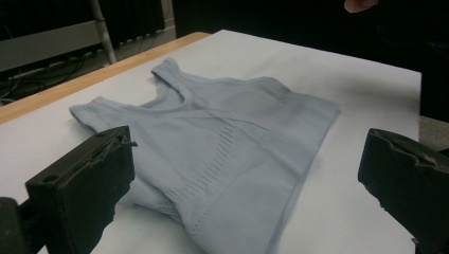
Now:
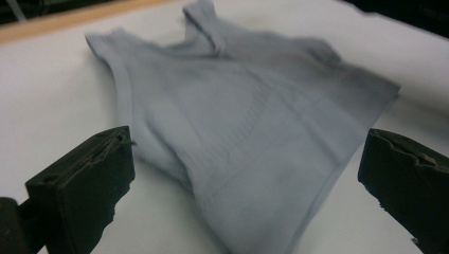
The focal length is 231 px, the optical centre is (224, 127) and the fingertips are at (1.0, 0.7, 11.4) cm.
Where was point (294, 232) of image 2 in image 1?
[270, 239]
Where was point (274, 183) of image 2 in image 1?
[248, 202]
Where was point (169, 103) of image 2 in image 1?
[152, 153]
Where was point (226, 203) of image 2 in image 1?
[210, 225]
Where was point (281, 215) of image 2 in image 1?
[258, 227]
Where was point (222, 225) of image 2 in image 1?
[210, 244]
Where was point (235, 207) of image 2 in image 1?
[218, 227]
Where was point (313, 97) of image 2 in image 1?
[269, 127]
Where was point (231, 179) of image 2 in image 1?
[212, 205]
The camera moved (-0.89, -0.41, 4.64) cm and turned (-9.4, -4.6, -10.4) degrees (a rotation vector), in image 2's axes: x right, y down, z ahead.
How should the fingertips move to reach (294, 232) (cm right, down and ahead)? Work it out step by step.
In image 1: (270, 239)
Lens distortion: small
Without the rotation = (270, 239) rotated by (9.4, 4.6, 10.4) degrees = (269, 204)
Parallax in y = 204 - 232 = -28 px
Pixels from centre = 204 - 127 = 77 px
Depth = (focal length * move down - pixels from centre * move ahead) / parallax = (231 * (-0.41) - 77 * 4.64) / (-28) = (-94.71 - 357.28) / (-28) = -451.99 / (-28) = 16.1 cm
Right of the camera = (x - centre x) * depth / focal length = (294 - 224) * 16.1 / 231 = 4.9 cm
Down from the camera = (y - centre y) * depth / focal length = (232 - 127) * 16.1 / 231 = 7.3 cm
From the fingertips = (right, down, depth) - fingertips = (4.9, 7.3, 16.1) - (1.0, 0.7, 11.4) = (3.9, 6.6, 4.7) cm
Is that point where the fingertips would close? no
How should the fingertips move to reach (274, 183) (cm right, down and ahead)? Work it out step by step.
In image 1: (248, 202)
Lens distortion: small
Without the rotation = (248, 202) rotated by (9.4, 4.6, 10.4) degrees = (255, 167)
Parallax in x = 255 - 274 = -19 px
Pixels from centre = 255 - 224 = 31 px
Depth = (focal length * move right - pixels from centre * move ahead) / parallax = (231 * (-0.89) - 31 * 4.64) / (-19) = (-205.59 - 143.84) / (-19) = -349.43 / (-19) = 18.4 cm
Right of the camera = (x - centre x) * depth / focal length = (274 - 224) * 18.4 / 231 = 4.0 cm
Down from the camera = (y - centre y) * depth / focal length = (183 - 127) * 18.4 / 231 = 4.5 cm
From the fingertips = (right, down, depth) - fingertips = (4.0, 4.5, 18.4) - (1.0, 0.7, 11.4) = (3.0, 3.8, 7.0) cm
Is that point where the fingertips would close? no
